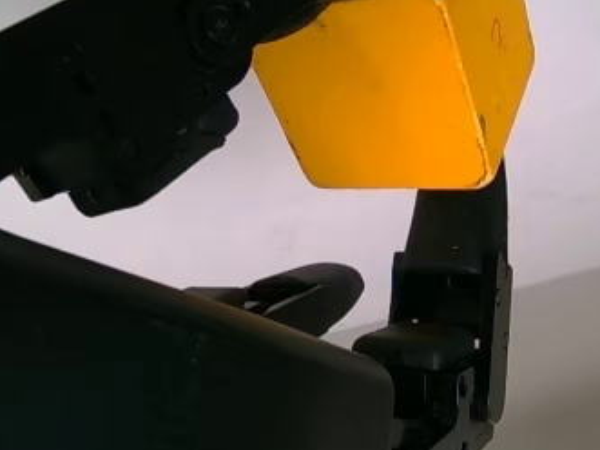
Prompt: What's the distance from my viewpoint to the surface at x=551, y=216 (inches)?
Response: 24.7 in

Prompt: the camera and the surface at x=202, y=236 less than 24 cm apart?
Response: nope

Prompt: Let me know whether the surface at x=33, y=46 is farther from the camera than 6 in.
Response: nope

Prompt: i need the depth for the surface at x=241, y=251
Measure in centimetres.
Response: 51.9 cm

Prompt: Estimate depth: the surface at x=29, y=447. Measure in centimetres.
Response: 5.9 cm

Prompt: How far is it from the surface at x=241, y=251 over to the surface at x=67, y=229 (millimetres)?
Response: 133 mm

